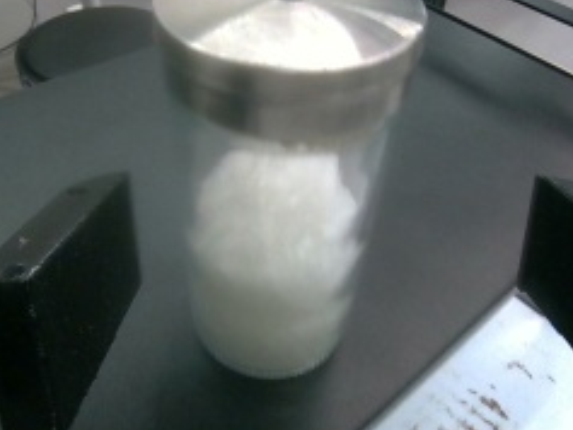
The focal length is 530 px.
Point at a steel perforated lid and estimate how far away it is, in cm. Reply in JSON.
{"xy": [291, 22], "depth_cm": 8.6}
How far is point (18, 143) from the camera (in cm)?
20.8
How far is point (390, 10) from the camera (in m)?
0.091
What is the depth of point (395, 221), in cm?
19.0
